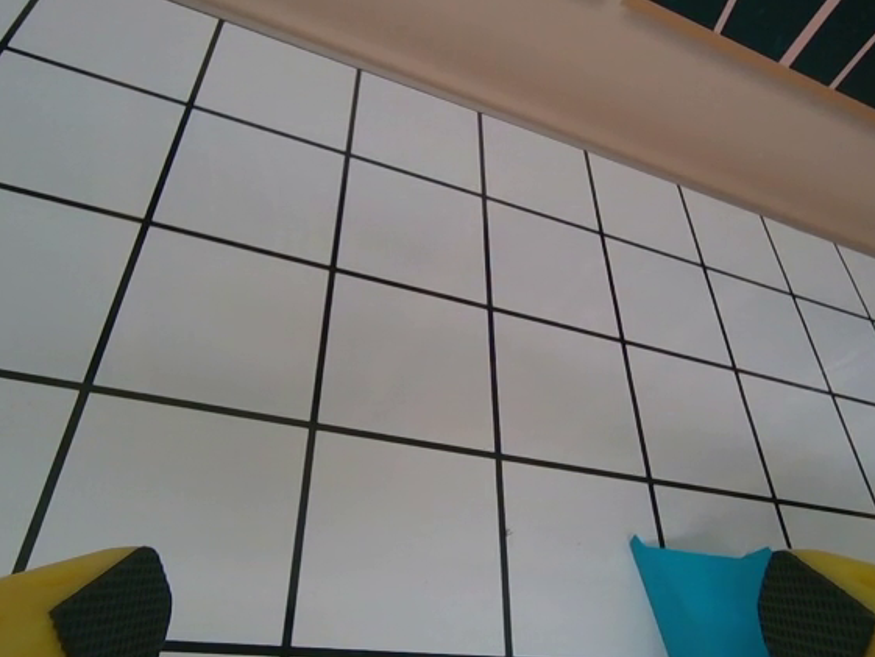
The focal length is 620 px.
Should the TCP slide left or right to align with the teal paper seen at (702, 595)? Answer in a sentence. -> Measured against the claw, the teal paper seen at (702, 595) lies right.
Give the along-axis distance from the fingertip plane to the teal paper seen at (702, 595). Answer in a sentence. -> Counting only the direction the gripper points, the teal paper seen at (702, 595) is ahead of the jaw tips by 16.5 cm.
